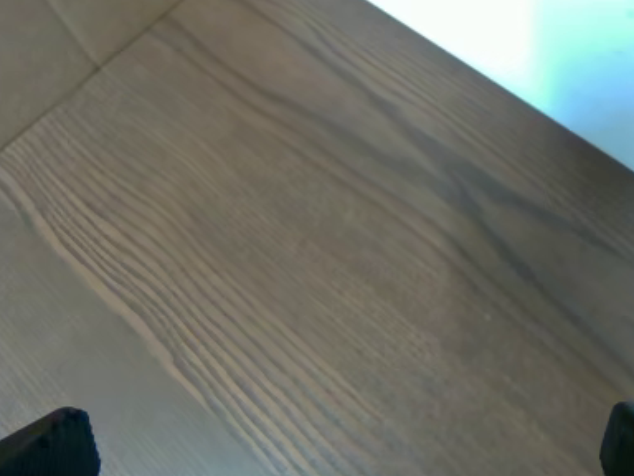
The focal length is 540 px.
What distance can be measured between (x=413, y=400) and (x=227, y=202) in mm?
214

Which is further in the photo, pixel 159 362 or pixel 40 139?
pixel 40 139

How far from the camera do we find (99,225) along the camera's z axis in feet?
1.470

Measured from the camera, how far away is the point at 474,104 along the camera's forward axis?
1.506 feet

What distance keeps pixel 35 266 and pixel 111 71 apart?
19.4 cm

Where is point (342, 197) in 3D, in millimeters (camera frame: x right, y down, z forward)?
(21, -33, 438)

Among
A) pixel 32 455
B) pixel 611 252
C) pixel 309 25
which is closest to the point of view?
pixel 32 455

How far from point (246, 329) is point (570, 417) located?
238 mm

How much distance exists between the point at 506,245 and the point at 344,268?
0.127 m

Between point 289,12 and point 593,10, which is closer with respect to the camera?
point 593,10

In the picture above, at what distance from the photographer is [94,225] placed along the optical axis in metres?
0.448

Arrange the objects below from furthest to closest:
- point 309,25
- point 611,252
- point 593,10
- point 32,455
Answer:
point 309,25 > point 611,252 > point 593,10 > point 32,455

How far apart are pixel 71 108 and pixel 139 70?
0.230ft

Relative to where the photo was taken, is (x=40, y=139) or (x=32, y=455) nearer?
(x=32, y=455)

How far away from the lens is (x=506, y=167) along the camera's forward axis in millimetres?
435

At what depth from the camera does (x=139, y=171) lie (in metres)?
0.464

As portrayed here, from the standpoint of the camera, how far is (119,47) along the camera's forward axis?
51.2 centimetres

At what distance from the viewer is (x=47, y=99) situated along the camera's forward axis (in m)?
0.490

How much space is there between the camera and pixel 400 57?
0.484 m

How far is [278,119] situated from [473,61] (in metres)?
0.180

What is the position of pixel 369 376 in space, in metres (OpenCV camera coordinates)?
(0.037, 0.099, 0.384)

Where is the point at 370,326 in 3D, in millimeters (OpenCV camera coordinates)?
(40, 66, 397)

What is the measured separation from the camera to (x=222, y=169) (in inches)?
18.03
